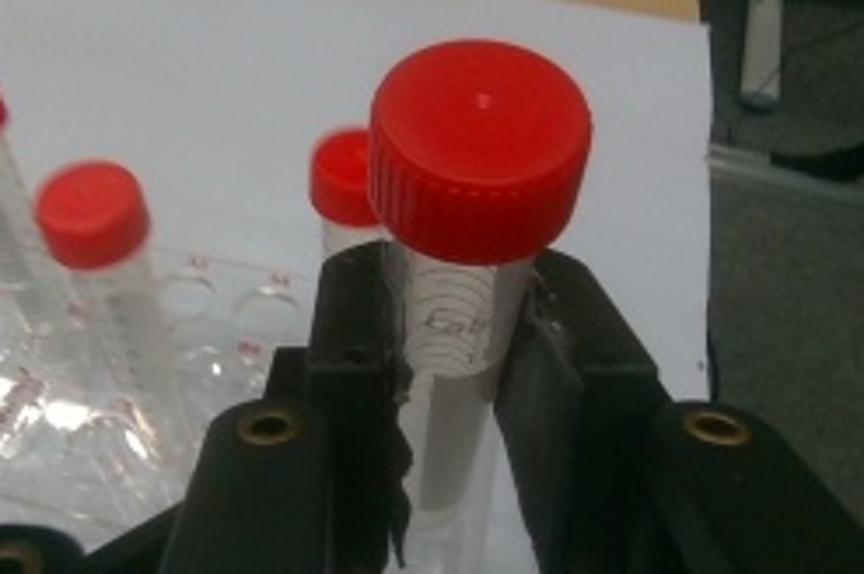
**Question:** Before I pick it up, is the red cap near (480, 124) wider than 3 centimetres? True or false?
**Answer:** false

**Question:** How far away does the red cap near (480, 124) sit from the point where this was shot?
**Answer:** approximately 63 millimetres

